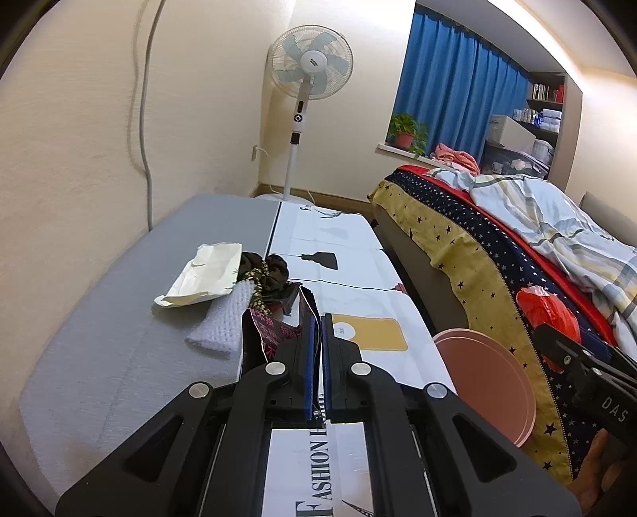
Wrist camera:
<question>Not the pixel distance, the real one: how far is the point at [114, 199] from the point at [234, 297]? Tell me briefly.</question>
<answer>Close to 250 millimeters.</answer>
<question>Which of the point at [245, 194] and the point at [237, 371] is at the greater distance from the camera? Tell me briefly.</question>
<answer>Probably the point at [245, 194].</answer>
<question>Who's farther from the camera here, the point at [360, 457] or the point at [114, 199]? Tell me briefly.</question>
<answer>It would be the point at [114, 199].</answer>
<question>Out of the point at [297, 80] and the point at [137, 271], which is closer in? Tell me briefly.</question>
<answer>The point at [137, 271] is nearer.</answer>
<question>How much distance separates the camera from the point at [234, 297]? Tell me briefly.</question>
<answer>I'd say 261 millimeters.</answer>
